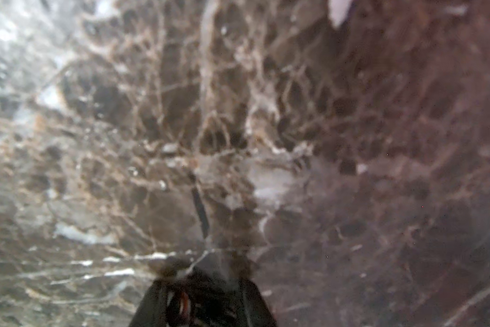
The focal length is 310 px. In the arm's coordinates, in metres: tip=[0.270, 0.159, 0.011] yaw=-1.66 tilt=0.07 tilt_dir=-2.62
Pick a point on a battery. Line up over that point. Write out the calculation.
Battery: pixel (199, 309)
Where the gripper would land: (195, 293)
Error right in the image ≈ 0.001 m
Error up in the image ≈ -0.007 m
Image right, in the arm's axes = (cos(yaw), sin(yaw)) = (cos(-1.66), sin(-1.66)) = (-0.089, -0.996)
Image up, in the arm's axes = (-sin(yaw), cos(yaw)) = (0.996, -0.089)
Move = error right × image right + error up × image up = 0.001 × (-0.089, -0.996) + (-0.007) × (0.996, -0.089) = (-0.007, 0.000) m
Goal = tip + move = (0.270, 0.159) + (-0.007, 0.000) = (0.263, 0.159) m
Length of the move = √((-0.007)² + 0.000²) = 0.007 m
Lined up already (within 0.02 m)? 0.007 < 0.02, so yes
